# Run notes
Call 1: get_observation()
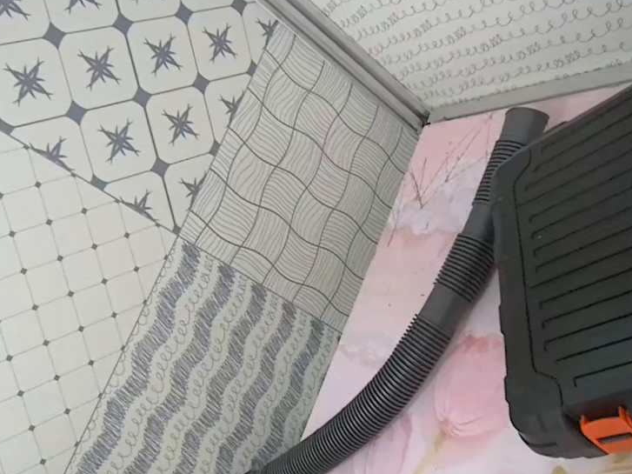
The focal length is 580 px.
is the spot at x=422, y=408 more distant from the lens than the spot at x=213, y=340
no

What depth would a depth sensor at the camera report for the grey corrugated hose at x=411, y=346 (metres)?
The camera is 0.641 meters from the grey corrugated hose at x=411, y=346.

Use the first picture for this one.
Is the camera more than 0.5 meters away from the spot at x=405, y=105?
yes

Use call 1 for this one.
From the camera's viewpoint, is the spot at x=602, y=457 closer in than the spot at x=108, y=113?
yes

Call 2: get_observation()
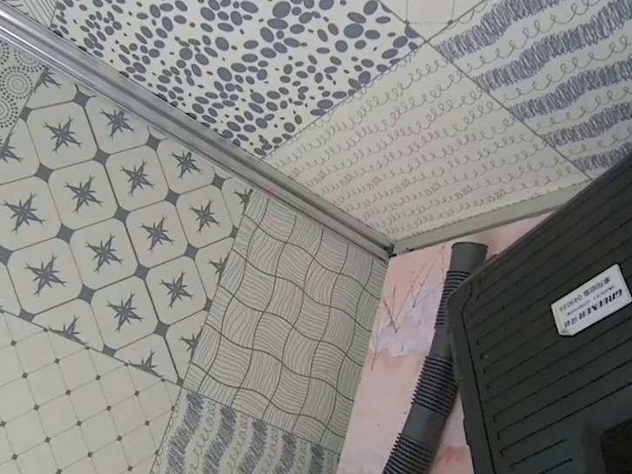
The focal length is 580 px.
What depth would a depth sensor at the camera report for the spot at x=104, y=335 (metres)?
0.781 meters.

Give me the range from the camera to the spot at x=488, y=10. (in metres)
0.563 meters, roughly.

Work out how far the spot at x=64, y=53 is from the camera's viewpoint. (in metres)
The camera is 0.816 meters from the spot at x=64, y=53.

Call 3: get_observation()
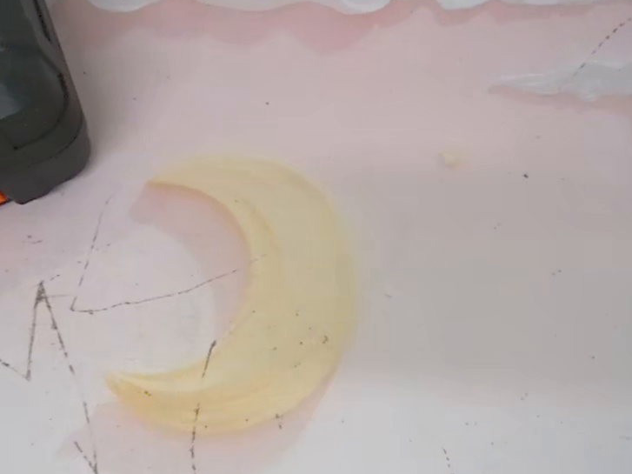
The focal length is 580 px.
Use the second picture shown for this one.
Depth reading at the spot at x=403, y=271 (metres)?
Estimated at 0.947 meters.

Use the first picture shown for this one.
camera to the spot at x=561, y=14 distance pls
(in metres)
Around 0.648 meters.

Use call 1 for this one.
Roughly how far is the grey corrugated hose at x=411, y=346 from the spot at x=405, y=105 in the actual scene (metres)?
Around 0.420 meters.

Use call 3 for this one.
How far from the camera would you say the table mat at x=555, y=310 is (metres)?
Roughly 0.306 meters from the viewpoint.

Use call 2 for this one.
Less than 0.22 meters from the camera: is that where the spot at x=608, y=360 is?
no

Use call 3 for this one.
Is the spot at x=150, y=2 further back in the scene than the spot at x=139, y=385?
yes

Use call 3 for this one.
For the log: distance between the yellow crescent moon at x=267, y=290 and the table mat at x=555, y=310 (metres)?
Looks like 0.151 meters.

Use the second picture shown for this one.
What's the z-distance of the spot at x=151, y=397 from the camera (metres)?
0.797 meters, roughly.

